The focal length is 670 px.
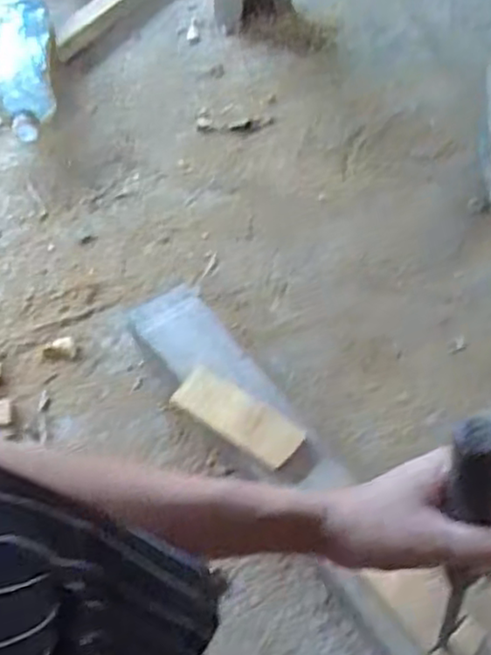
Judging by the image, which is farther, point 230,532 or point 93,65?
point 93,65

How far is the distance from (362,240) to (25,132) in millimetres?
445

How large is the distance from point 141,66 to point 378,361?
1.900 feet

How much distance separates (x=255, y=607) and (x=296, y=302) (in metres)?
0.305

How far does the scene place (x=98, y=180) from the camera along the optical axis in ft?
2.772

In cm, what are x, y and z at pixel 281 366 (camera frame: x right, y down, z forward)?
(3.7, 4.0, 68.9)

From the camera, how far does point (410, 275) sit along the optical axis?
0.725 metres

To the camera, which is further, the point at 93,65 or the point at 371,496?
the point at 93,65

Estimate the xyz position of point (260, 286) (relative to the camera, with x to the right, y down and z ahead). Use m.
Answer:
(0.017, -0.045, 0.737)

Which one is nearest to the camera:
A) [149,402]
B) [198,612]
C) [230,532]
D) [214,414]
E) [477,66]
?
[198,612]

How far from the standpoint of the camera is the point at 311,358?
691 millimetres

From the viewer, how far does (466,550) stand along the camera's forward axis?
342 mm

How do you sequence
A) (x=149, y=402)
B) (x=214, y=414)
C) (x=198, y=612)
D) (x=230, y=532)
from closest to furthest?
(x=198, y=612)
(x=230, y=532)
(x=214, y=414)
(x=149, y=402)

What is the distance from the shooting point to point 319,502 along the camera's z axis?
0.374m

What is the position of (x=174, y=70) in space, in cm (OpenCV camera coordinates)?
(-10.3, -37.1, 96.4)

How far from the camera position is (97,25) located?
992 millimetres

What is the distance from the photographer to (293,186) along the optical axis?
818 mm

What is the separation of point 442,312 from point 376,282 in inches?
3.06

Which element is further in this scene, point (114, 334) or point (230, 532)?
point (114, 334)

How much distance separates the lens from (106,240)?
2.600 ft

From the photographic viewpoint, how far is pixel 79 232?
2.644ft

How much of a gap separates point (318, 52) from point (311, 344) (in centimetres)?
49.2

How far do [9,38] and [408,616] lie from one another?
2.885 ft
